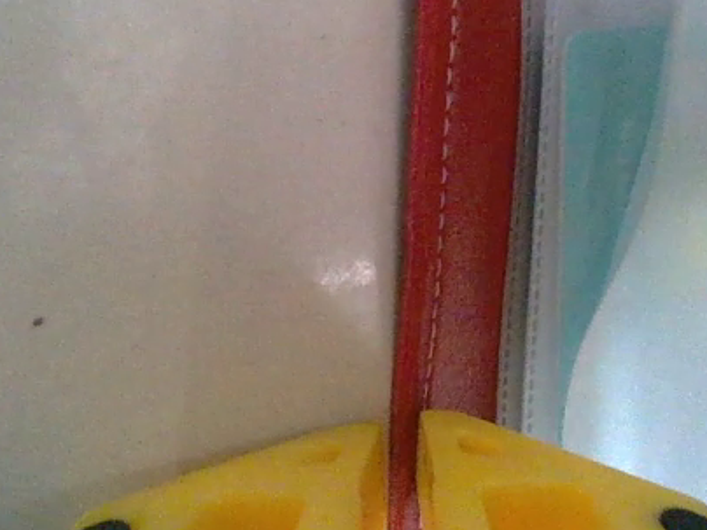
From the gripper, is the thin teal credit card @ (602, 172) toward the left or right edge of the image?
Answer: right
Imagine someone sliding the stitched red card holder @ (462, 172) over to the thin teal credit card @ (602, 172). Right or left, in the image?
Answer: right
